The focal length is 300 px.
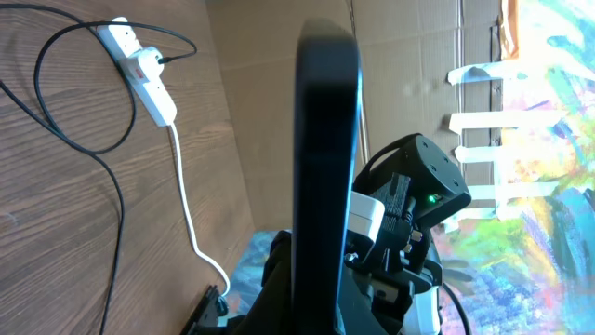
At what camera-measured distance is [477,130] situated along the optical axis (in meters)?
0.966

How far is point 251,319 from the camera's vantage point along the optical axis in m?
0.060

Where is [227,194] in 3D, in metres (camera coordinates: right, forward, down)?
(-0.220, 0.939, 0.083)

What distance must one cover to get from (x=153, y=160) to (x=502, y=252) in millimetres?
1173

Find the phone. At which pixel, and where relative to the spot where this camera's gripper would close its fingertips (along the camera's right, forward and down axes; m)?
(324,167), offset (0.006, -0.044, -0.034)

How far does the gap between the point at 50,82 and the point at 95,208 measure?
185 mm

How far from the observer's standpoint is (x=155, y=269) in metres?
0.566

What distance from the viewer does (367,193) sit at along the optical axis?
0.837 feet

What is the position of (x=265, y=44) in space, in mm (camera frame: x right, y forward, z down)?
(-105, 964, -397)

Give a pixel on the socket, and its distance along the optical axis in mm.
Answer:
(139, 64), 514 mm

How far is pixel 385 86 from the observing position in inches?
37.70

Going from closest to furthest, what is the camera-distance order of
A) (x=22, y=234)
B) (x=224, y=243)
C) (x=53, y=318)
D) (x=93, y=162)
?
(x=22, y=234)
(x=53, y=318)
(x=93, y=162)
(x=224, y=243)

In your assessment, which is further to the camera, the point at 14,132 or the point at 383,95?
the point at 383,95

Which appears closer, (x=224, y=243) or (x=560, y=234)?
(x=224, y=243)

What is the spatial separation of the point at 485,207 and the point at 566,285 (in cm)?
43.5

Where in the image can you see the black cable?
(121,210)

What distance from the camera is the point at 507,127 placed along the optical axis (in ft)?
3.126

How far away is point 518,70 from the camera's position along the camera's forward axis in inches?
35.43

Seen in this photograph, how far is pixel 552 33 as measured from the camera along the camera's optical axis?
861 millimetres

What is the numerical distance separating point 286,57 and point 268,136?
0.882 ft
